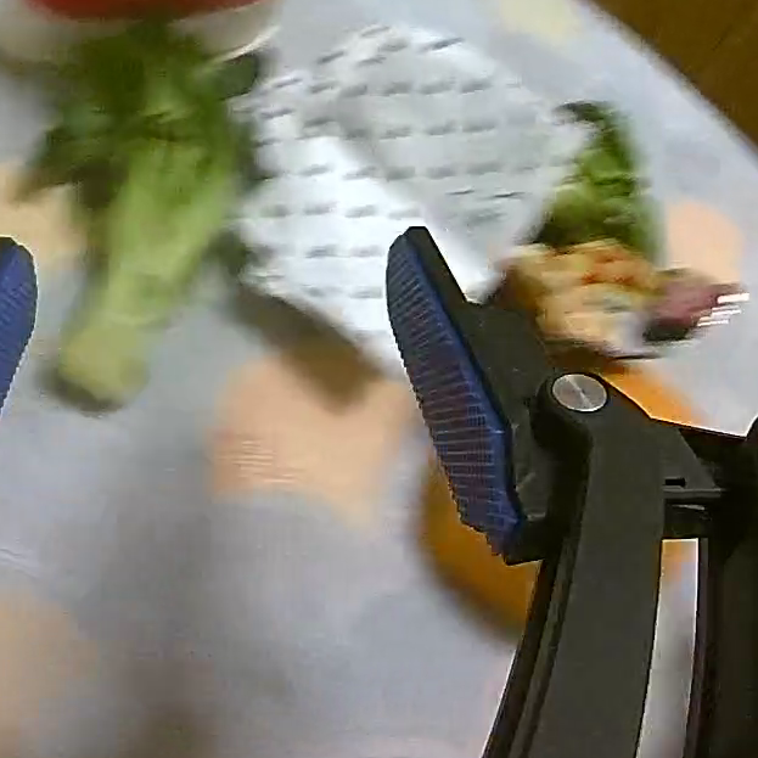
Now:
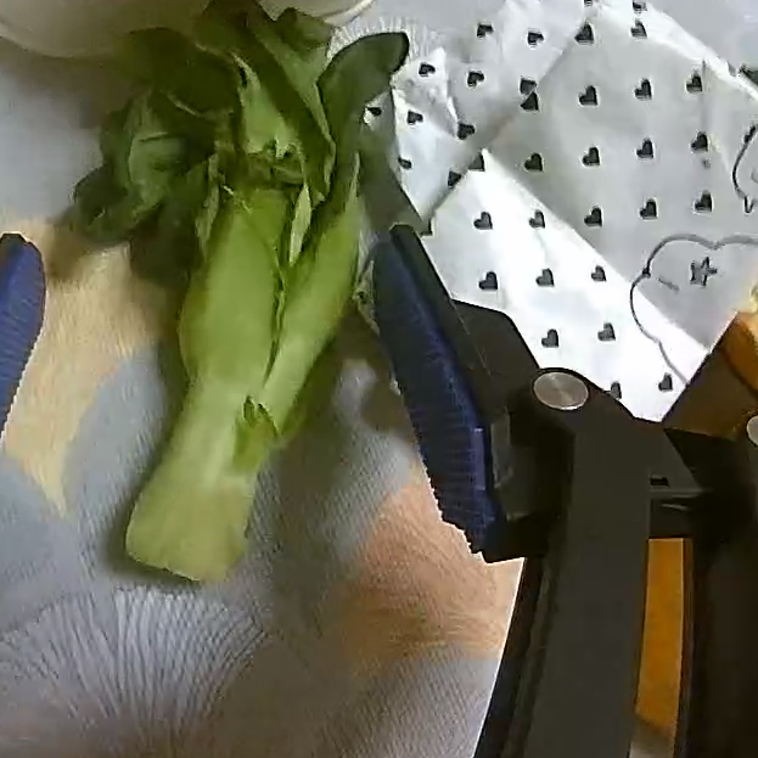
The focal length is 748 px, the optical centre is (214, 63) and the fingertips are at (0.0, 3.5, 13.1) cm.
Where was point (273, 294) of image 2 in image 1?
[163, 206]
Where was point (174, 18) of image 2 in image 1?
[113, 39]
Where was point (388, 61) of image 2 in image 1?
[252, 69]
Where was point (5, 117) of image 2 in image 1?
out of view
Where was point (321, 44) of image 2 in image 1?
[210, 58]
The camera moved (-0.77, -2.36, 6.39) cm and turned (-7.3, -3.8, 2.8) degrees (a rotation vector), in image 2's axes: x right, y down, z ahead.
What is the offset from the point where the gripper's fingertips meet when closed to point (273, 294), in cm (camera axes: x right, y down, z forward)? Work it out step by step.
Same point in image 1: (163, 206)
Lens distortion: small
With the camera's turn undone = (163, 206) rotated by (7.3, 3.8, -2.8) degrees = (218, 110)
Disparity in y = 110 - 294 = -184 px
Pixels from centre = 110 - 63 = 47 px
Depth = (focal length * move down - pixels from centre * move ahead) / disparity = (748 * (-2.36) - 47 * 6.39) / (-184) = (-1765.28 - 300.33) / (-184) = -2065.61 / (-184) = 11.2 cm
Right of the camera = (x - centre x) * depth / focal length = (273 - 214) * 11.2 / 748 = 0.9 cm
Down from the camera = (y - centre y) * depth / focal length = (294 - 63) * 11.2 / 748 = 3.5 cm
From the fingertips = (right, down, depth) - fingertips = (0.9, 3.5, 11.2) - (0.0, 3.5, 13.1) = (0.9, 0.0, -1.9) cm
Would closing now pinch that exact spot? yes
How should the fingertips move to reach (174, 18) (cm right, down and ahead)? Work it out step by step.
Same point in image 1: (113, 39)
Lens distortion: small
With the camera's turn undone = (113, 39) rotated by (7.3, 3.8, -2.8) degrees = (159, -53)
Disparity in y = -53 - 18 = -71 px
Pixels from centre = -53 - 63 = -116 px
Depth = (focal length * move down - pixels from centre * move ahead) / disparity = (748 * (-2.36) - (-116) * 6.39) / (-71) = (-1765.28 - (-741.24)) / (-71) = -1024.04 / (-71) = 14.4 cm
Right of the camera = (x - centre x) * depth / focal length = (174 - 214) * 14.4 / 748 = -0.8 cm
Down from the camera = (y - centre y) * depth / focal length = (18 - 63) * 14.4 / 748 = -0.9 cm
From the fingertips = (right, down, depth) - fingertips = (-0.8, -0.9, 14.4) - (0.0, 3.5, 13.1) = (-0.8, -4.4, 1.3) cm
Would closing now pinch that exact spot? no
